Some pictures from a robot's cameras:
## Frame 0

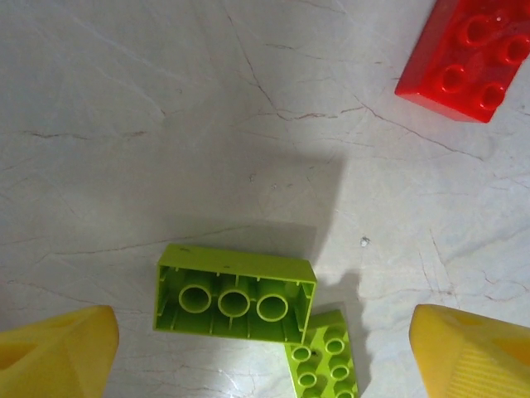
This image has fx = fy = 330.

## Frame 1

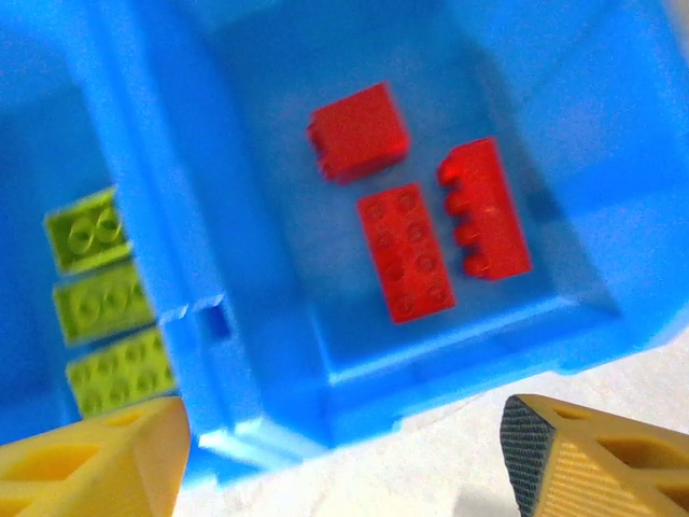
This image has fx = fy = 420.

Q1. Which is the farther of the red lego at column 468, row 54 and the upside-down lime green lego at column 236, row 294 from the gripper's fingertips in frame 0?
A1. red lego

